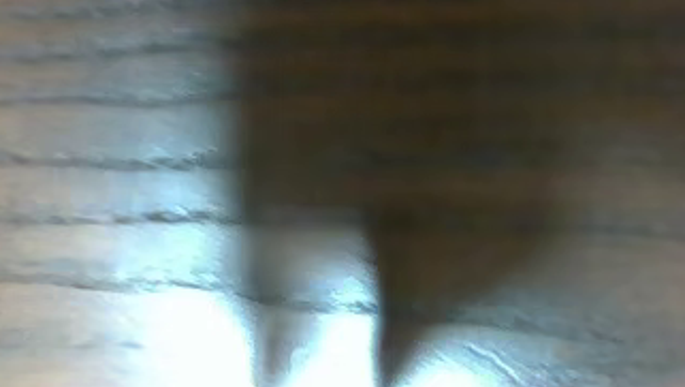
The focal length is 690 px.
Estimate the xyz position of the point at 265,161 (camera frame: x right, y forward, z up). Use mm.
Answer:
(-10, 92, 4)

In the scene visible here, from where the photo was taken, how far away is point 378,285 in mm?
97

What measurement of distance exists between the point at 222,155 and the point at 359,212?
2.0 centimetres

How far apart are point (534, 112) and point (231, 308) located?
50 mm

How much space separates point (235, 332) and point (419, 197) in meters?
0.034

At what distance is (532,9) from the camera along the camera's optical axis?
0.273 ft

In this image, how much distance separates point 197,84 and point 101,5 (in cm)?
1.5

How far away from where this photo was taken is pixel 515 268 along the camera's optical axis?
95 mm

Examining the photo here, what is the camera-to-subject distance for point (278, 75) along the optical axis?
8.8cm

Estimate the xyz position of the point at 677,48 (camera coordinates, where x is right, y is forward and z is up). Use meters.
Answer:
(0.039, 0.083, 0.017)

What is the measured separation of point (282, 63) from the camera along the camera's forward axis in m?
0.088

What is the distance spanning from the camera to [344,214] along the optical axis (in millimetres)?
94

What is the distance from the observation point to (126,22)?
3.43 inches

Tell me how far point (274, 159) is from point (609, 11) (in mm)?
44

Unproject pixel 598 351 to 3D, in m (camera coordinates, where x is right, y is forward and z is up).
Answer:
(0.036, 0.098, -0.022)

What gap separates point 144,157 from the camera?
0.307 ft

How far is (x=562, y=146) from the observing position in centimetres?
8.9
